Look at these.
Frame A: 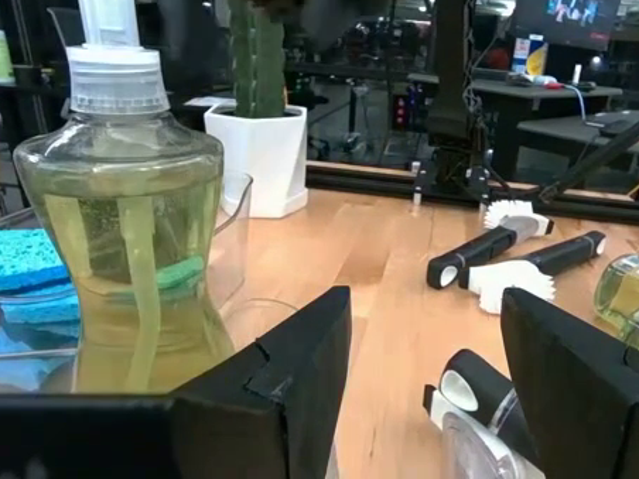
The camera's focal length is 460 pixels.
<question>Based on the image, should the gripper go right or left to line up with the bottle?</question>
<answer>left</answer>
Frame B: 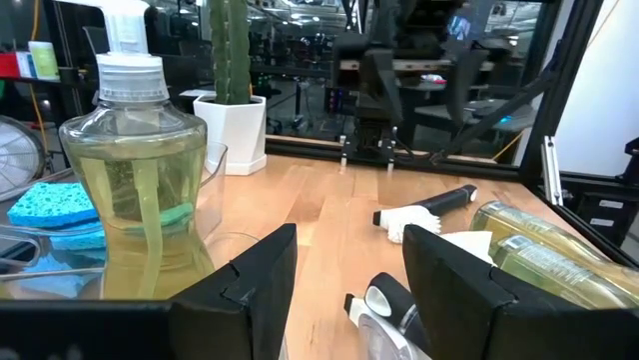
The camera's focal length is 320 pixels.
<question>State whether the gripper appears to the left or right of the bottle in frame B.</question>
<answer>right</answer>
